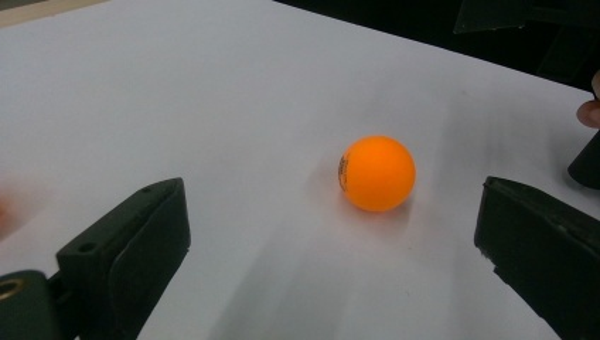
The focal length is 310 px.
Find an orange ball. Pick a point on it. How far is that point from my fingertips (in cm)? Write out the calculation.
Where the fingertips would meet: pixel (328, 187), depth ~ 11.2 cm
Orange ball: pixel (378, 170), depth ~ 14.6 cm
Ahead = object depth - fingertip depth = 14.6 - 11.2 = 3.4 cm
Right of the fingertips ~ 2.7 cm
Down from the fingertips ~ -0.6 cm
Straight-line distance = sqrt(ahead**2 + right**2 + down**2) = sqrt(3.4**2 + 2.7**2 + (-0.6)**2) = 4.4 cm
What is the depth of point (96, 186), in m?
0.164
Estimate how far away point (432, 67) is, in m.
0.308
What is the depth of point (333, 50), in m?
0.311
